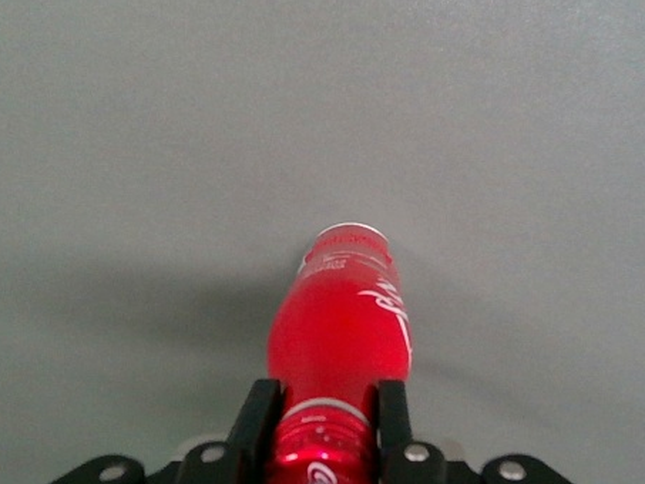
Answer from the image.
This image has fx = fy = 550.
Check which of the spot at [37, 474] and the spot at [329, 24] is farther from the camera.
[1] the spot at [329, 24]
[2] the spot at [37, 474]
2

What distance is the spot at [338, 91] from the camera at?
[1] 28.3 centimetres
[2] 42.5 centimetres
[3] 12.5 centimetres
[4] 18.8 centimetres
1

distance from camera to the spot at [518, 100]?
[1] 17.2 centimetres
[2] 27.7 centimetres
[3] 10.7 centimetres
2

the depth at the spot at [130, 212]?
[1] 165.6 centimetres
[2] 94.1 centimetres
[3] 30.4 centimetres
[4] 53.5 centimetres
3

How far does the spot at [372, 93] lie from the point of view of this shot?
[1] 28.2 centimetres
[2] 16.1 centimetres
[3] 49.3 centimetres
1

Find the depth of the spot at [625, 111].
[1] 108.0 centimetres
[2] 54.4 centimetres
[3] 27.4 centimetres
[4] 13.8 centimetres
3

